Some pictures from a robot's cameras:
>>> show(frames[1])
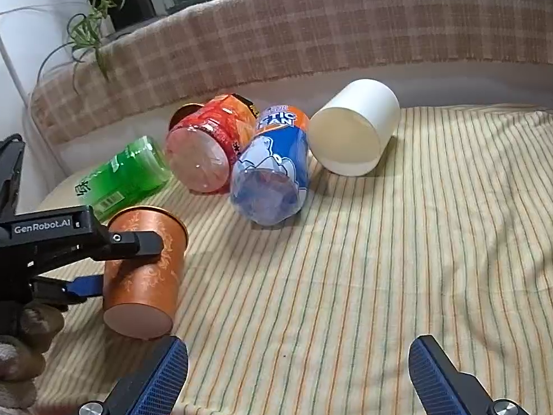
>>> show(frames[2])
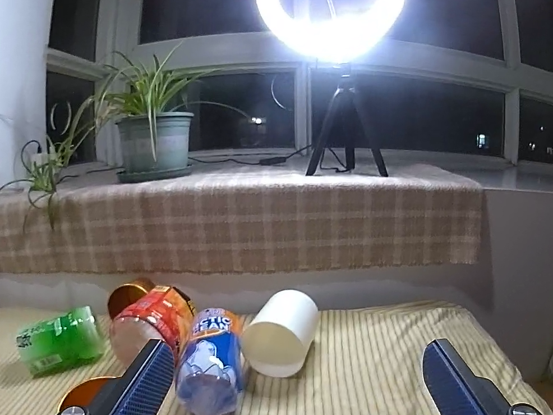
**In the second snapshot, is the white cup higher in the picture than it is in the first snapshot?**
no

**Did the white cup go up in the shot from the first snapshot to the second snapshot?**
no

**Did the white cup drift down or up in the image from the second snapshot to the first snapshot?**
up

